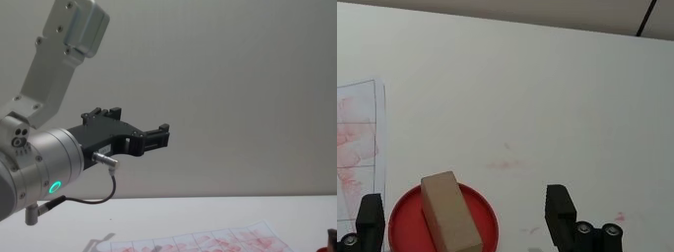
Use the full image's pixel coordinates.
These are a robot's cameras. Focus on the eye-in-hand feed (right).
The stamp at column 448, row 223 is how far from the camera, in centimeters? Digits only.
19.2
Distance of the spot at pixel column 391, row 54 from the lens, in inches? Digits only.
12.3
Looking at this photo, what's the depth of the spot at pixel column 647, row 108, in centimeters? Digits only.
33.4
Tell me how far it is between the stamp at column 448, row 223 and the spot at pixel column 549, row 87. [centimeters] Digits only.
17.0
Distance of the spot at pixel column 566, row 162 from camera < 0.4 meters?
yep
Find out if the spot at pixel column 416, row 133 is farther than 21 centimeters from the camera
yep
